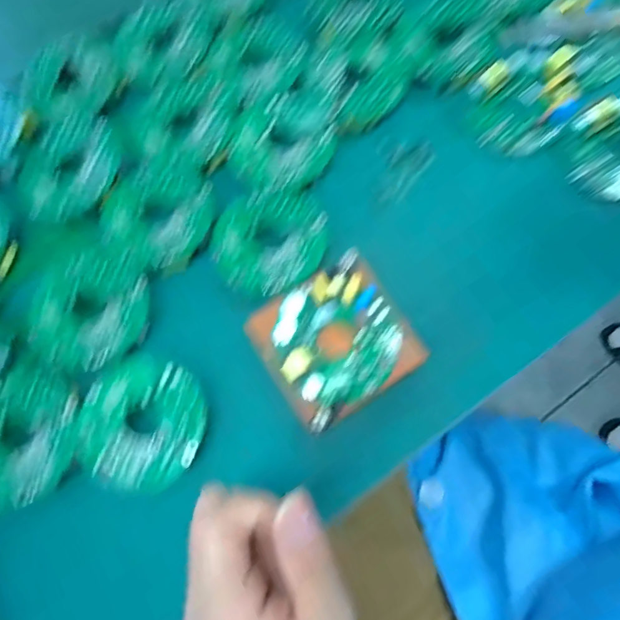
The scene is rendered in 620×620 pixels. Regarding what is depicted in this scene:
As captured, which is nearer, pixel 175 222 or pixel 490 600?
pixel 175 222

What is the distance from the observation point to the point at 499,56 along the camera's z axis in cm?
28.0

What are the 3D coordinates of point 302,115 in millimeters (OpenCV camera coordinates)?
(-5, -124, 276)

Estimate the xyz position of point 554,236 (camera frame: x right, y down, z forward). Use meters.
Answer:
(0.153, -0.046, 0.272)

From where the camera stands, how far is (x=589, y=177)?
27.2 cm

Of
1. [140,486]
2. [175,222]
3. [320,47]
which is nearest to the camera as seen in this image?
[140,486]

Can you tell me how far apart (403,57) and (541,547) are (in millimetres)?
366

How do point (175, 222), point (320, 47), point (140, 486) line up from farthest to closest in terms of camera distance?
point (320, 47)
point (175, 222)
point (140, 486)

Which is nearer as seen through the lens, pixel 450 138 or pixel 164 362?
pixel 164 362

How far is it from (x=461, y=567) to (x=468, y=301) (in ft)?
0.713

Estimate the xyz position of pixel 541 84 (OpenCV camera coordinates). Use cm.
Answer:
(14.8, -14.4, 27.8)

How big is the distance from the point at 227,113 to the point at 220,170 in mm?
39

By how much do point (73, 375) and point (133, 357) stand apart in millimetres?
33

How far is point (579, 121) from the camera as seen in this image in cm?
26.7

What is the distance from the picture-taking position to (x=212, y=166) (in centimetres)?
27.0

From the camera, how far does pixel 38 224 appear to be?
264 mm

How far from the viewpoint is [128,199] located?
265 mm

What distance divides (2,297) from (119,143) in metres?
0.115

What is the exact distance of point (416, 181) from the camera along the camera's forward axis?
0.897ft

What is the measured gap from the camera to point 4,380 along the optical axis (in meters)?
0.238

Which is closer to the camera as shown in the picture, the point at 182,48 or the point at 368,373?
the point at 368,373

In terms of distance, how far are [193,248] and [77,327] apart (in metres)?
0.078

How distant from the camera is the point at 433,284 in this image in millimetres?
271
